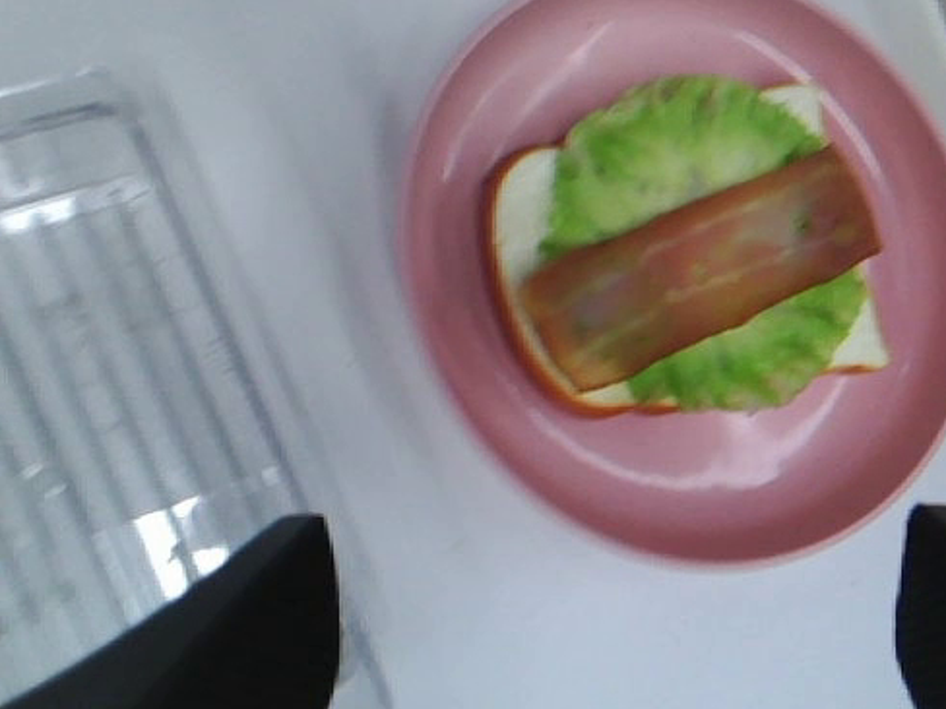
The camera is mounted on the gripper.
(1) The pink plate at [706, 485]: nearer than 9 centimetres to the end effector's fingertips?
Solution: no
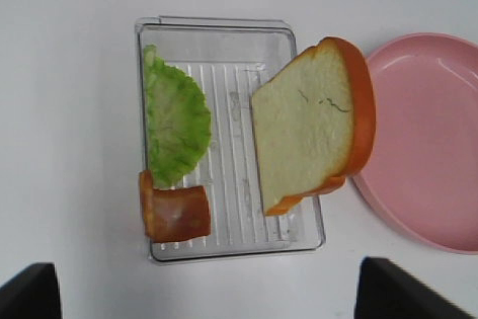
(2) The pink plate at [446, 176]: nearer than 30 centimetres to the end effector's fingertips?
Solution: no
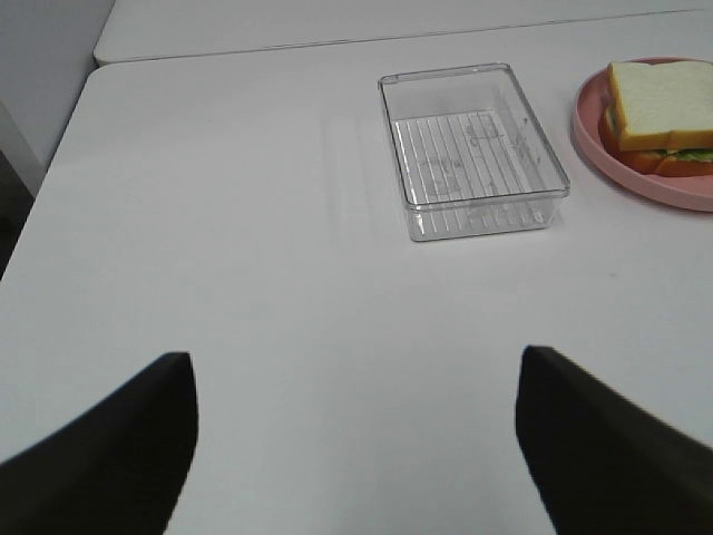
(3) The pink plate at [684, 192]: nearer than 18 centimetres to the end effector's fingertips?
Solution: no
